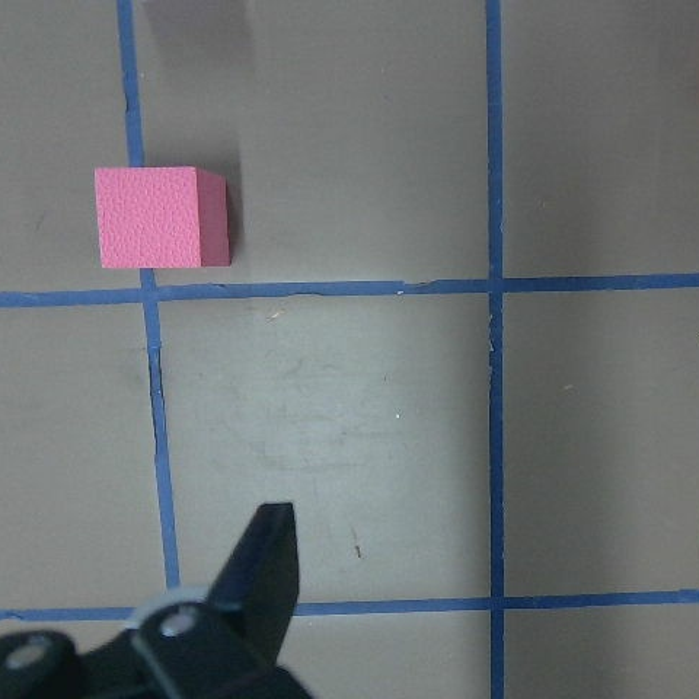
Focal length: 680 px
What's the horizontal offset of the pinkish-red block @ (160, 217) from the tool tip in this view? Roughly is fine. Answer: From here, 19 cm left.
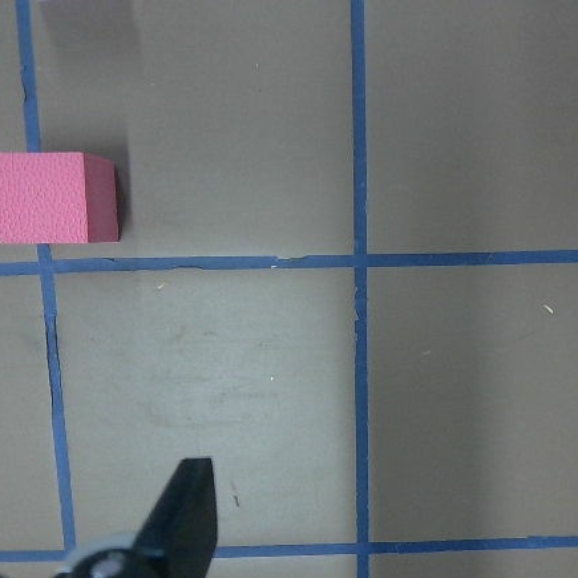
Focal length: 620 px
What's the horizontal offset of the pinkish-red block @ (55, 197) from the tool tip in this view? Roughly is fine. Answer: From here, 21 cm left.
